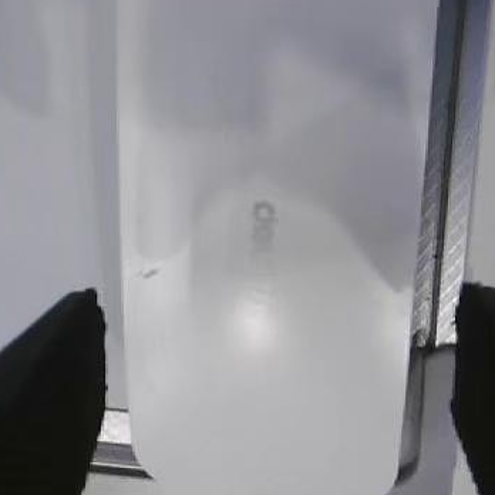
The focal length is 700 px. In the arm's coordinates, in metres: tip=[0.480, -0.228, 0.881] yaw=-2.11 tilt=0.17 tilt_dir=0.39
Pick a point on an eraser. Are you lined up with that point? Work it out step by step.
Eraser: at (273, 198)
Where the gripper would land: (293, 255)
Error right in the image ≈ -0.005 m
Error up in the image ≈ 0.012 m
Image right, in the arm's axes = (cos(yaw), sin(yaw)) = (cos(-2.11), sin(-2.11)) = (-0.513, -0.858)
Image up, in the arm's axes = (-sin(yaw), cos(yaw)) = (0.858, -0.513)
Move = error right × image right + error up × image up = -0.005 × (-0.513, -0.858) + 0.012 × (0.858, -0.513) = (0.013, -0.002) m
Target = tip + move = (0.480, -0.228) + (0.013, -0.002) = (0.493, -0.230) m
Length of the move = √(0.013² + (-0.002)²) = 0.013 m
Lined up (within 0.02 m)? 0.013 < 0.02, so yes
